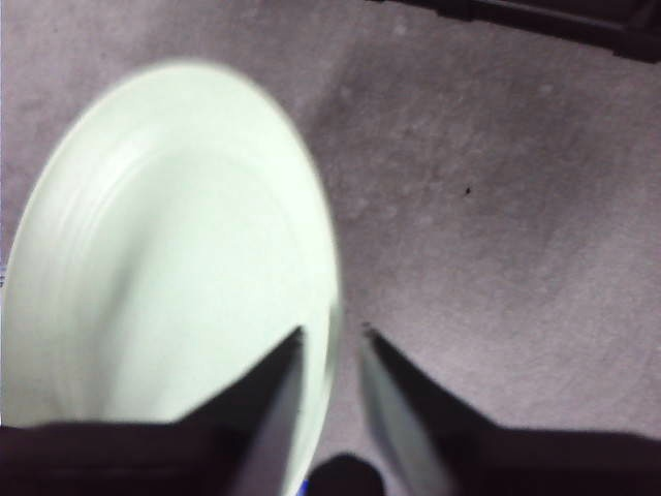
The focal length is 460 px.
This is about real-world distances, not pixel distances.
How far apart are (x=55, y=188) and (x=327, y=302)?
15.9cm

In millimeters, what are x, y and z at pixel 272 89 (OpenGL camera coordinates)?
(-53, 125, -370)

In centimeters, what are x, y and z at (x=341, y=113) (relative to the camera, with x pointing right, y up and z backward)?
(0.2, 10.0, -34.8)

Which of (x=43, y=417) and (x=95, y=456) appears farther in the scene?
(x=43, y=417)

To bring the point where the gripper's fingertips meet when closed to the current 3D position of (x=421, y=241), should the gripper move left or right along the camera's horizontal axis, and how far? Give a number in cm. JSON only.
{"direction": "right", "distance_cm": 5.9}

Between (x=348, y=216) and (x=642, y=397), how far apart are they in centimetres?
22.0

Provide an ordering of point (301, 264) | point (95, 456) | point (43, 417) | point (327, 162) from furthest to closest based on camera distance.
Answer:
point (327, 162), point (43, 417), point (301, 264), point (95, 456)

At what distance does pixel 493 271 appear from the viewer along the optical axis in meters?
0.31

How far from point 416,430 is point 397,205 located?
0.861 ft

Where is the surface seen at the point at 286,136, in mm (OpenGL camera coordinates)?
(-20, 42, -177)

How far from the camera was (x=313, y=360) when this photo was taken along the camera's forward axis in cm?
15.5

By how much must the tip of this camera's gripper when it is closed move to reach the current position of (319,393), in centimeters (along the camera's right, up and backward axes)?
(-0.6, -2.0, -1.1)

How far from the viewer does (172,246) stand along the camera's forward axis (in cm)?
18.8

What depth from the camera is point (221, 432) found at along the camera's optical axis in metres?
0.07

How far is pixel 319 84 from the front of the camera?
1.161 ft

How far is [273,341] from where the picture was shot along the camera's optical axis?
162 mm

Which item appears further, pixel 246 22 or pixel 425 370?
pixel 246 22

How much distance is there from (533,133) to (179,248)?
0.754 feet

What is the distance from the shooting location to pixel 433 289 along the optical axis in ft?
1.07

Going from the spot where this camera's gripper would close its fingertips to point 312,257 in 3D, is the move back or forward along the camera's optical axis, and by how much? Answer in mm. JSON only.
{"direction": "forward", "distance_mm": 21}

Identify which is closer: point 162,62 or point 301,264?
point 301,264

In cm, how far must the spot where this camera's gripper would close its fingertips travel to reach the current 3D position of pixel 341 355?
23.2

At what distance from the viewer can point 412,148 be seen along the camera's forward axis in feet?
1.08

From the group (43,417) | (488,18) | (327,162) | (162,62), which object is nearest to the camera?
(43,417)

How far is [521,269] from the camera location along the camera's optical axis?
0.999 ft

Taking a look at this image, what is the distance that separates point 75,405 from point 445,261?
231 mm

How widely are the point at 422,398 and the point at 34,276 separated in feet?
0.71
